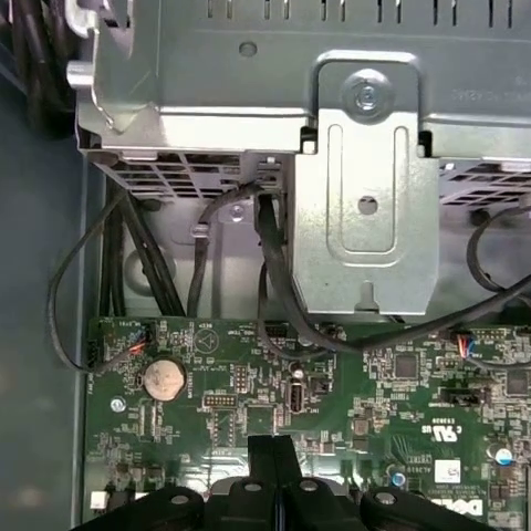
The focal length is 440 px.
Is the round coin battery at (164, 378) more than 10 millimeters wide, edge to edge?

Yes

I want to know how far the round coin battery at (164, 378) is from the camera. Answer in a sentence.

The distance from the camera to the round coin battery at (164, 378) is 8.5 inches.

